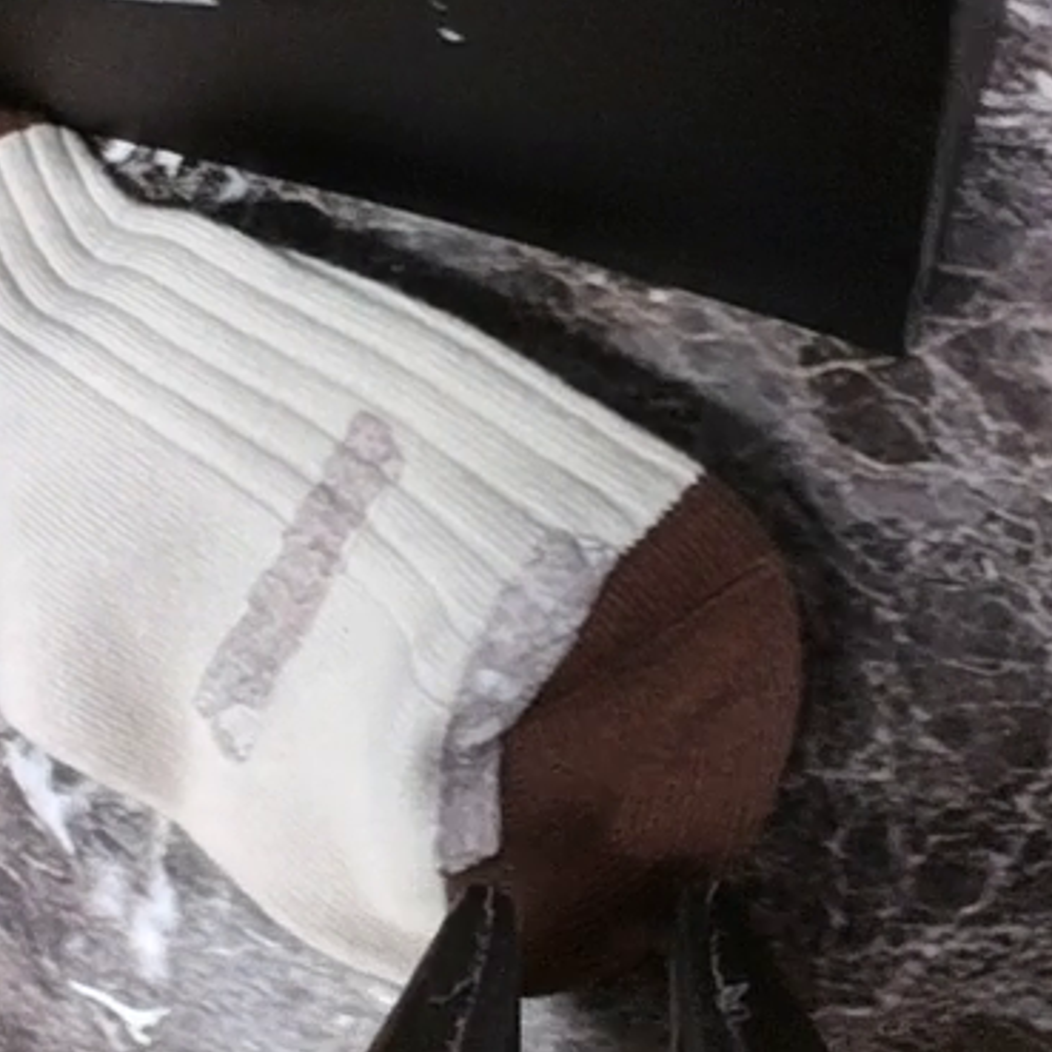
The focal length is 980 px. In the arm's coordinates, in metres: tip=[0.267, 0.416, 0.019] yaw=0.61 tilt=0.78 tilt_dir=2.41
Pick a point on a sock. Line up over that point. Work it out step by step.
Sock: pixel (329, 580)
Spot straight below the gripper: (603, 922)
Offset right in the image ≈ -0.033 m
Offset up in the image ≈ 0.039 m
Image right, in the arm's axes = (cos(yaw), sin(yaw)) = (cos(0.61), sin(0.61)) = (0.820, 0.573)
Image up, in the arm's axes = (-sin(yaw), cos(yaw)) = (-0.573, 0.820)
Move = offset right · image right + offset up · image up = -0.033 · (0.820, 0.573) + 0.039 · (-0.573, 0.820) = (-0.049, 0.013) m
Target = tip + move = (0.267, 0.416) + (-0.049, 0.013) = (0.218, 0.429) m
Distance to move = √((-0.049)² + 0.013²) = 0.051 m
Lined up before moving (within 0.02 m)? 0.051 ≥ 0.02, so no
